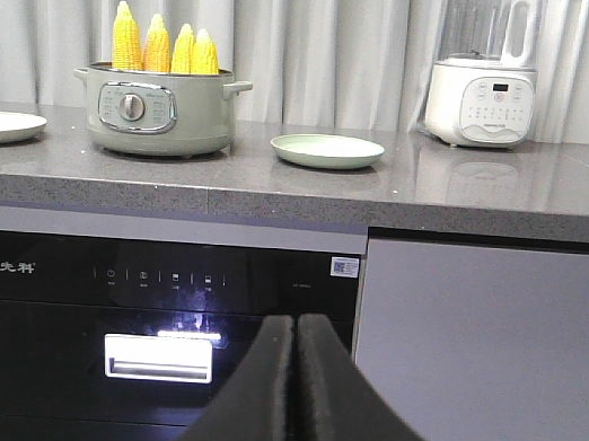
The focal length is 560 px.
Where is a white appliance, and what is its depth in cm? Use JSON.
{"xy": [482, 93], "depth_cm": 115.0}
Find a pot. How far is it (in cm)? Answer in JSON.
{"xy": [146, 113], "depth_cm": 85.3}
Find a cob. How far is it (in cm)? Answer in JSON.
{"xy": [125, 32], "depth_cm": 96.8}
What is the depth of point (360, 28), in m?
1.331
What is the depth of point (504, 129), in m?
1.175
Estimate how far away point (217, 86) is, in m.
0.903
